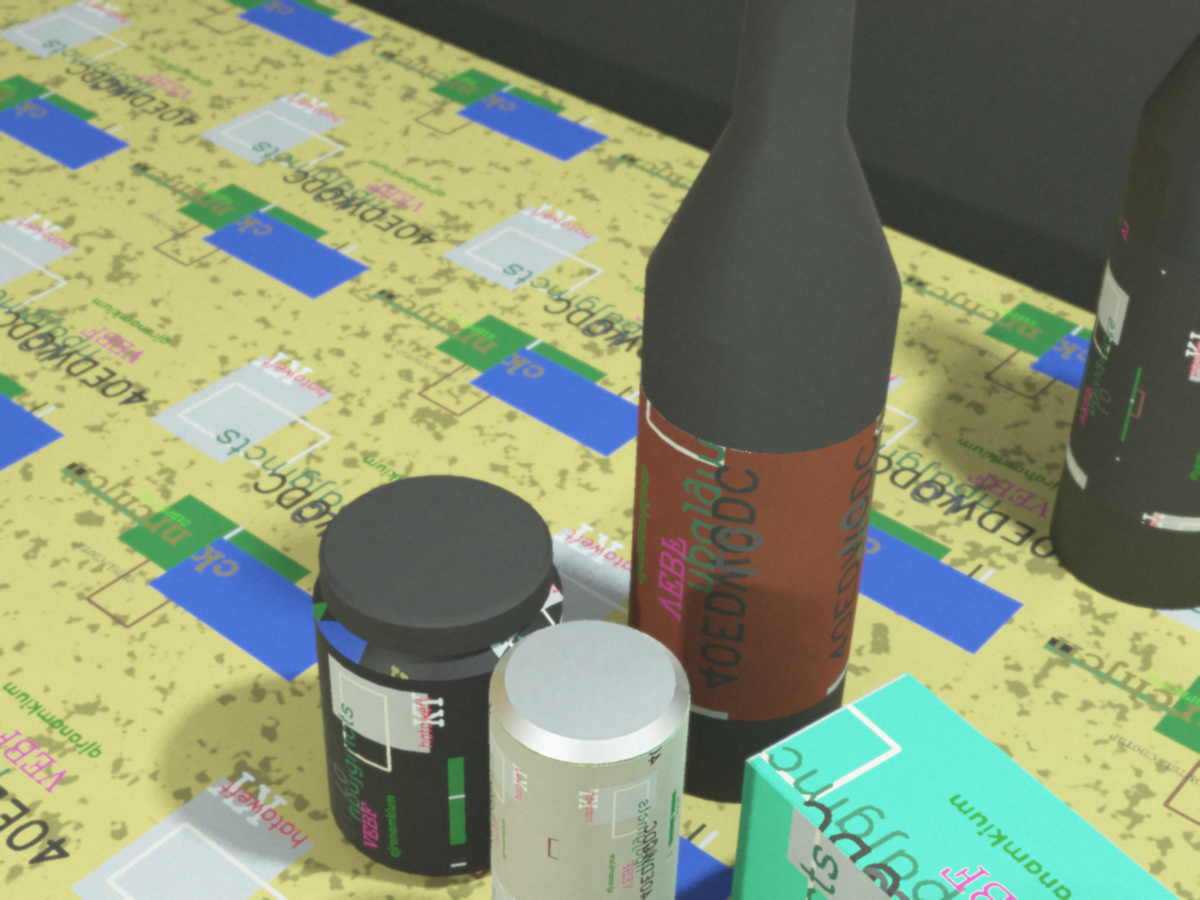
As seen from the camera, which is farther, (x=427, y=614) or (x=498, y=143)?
(x=498, y=143)

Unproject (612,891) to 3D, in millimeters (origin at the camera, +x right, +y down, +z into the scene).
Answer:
(3, 119, 514)

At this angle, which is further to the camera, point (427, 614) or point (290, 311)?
point (290, 311)

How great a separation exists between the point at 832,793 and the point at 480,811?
0.384 ft

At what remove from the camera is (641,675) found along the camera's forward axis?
1.647ft

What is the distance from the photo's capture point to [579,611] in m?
0.719

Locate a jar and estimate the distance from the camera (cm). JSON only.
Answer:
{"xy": [423, 660], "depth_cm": 55.6}

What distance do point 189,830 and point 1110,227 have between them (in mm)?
666

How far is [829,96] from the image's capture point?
0.511 metres

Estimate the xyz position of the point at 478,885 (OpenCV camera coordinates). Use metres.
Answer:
(-0.039, 0.141, 0.614)

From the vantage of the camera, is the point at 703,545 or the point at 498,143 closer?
the point at 703,545

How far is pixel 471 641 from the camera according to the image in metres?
0.553

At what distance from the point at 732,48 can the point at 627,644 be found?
75.5 centimetres

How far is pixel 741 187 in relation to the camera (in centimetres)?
52.4

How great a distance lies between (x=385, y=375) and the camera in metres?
0.837

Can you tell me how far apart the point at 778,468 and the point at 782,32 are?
0.422 feet

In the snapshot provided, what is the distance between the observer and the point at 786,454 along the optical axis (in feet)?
1.816

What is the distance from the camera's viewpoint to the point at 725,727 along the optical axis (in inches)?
24.53
